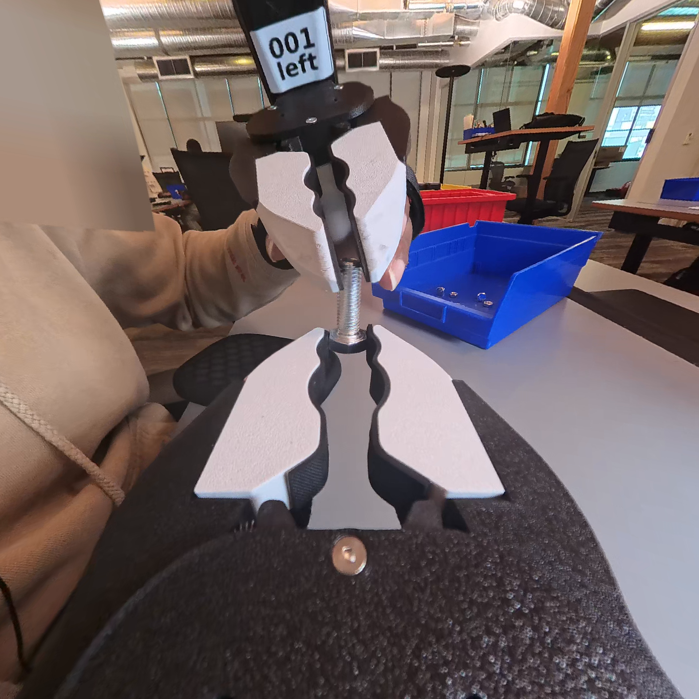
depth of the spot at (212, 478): 66 mm
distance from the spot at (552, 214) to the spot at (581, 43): 1950 mm
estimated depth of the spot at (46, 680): 40 mm
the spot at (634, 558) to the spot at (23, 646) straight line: 331 mm
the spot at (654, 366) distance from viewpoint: 329 mm
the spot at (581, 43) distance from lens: 3163 mm
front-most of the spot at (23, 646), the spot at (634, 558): The spot at (23, 646)
